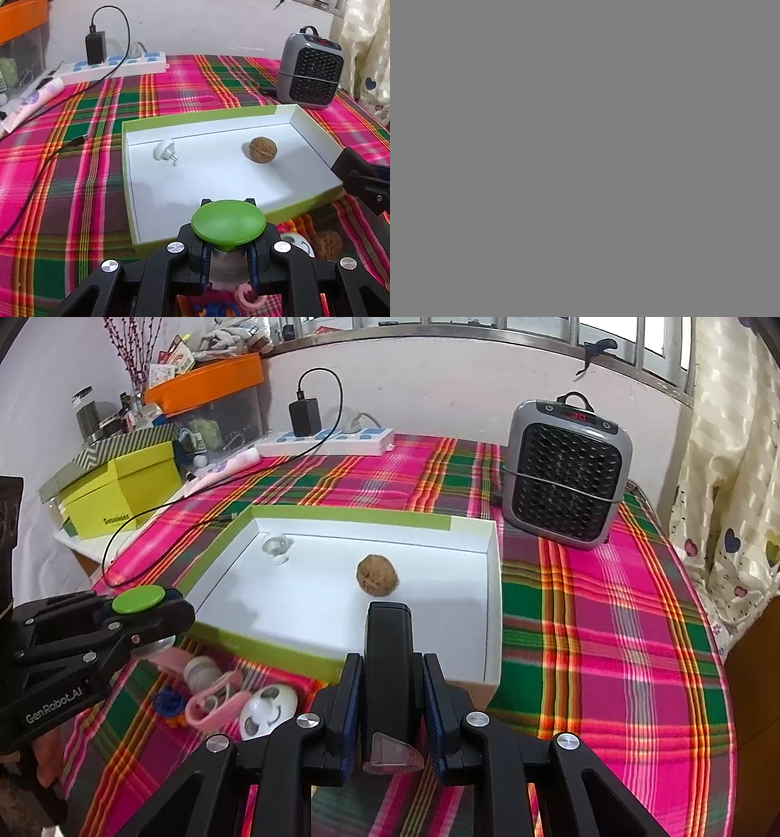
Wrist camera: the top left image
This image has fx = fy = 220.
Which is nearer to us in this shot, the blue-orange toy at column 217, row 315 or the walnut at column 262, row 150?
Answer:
The blue-orange toy.
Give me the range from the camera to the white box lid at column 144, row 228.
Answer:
Approximately 0.178m.
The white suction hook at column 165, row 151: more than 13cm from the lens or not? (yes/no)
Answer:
Yes.
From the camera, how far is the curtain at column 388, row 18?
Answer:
Approximately 0.366m.
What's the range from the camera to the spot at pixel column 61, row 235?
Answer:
Approximately 0.166m.
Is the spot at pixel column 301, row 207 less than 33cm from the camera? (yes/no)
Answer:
Yes.
